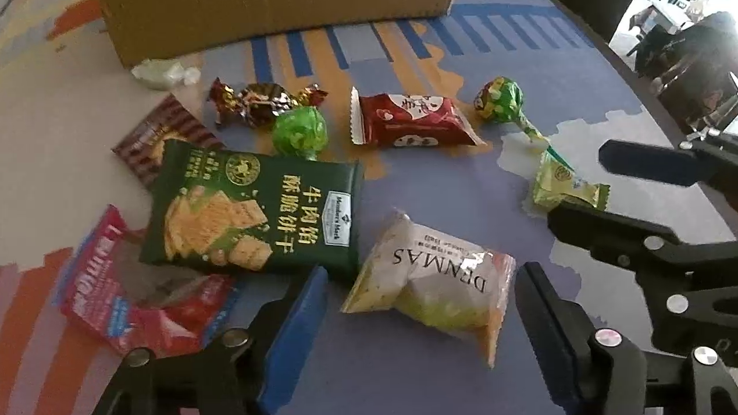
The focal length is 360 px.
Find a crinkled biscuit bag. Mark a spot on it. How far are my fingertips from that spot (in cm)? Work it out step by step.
Where the fingertips would meet: at (421, 269), depth ≈ 13.1 cm
Crinkled biscuit bag: at (447, 283), depth ≈ 11.4 cm
Forward = object depth − fingertip depth = 11.4 − 13.1 = -1.7 cm
Right of the fingertips ≈ 0.9 cm
Down from the fingertips ≈ 0.0 cm
Distance = √(forward² + right² + down²) = √((-1.7)² + 0.9² + 0.0²) = 1.9 cm
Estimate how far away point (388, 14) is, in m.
0.221
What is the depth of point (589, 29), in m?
0.290
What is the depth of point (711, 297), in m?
0.073
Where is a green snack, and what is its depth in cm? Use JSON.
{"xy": [224, 210], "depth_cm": 11.5}
